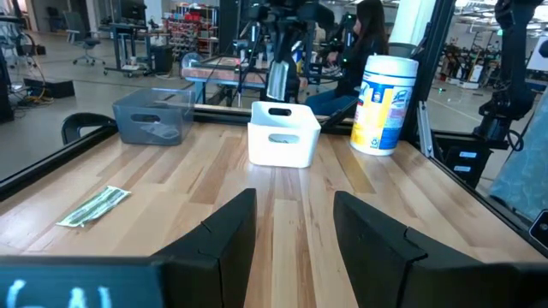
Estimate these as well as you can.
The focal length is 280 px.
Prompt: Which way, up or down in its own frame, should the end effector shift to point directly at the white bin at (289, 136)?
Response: down

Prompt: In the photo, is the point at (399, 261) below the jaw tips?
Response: yes

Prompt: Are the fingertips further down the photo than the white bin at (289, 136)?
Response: yes

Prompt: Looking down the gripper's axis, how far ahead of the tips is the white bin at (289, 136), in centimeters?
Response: 40.9

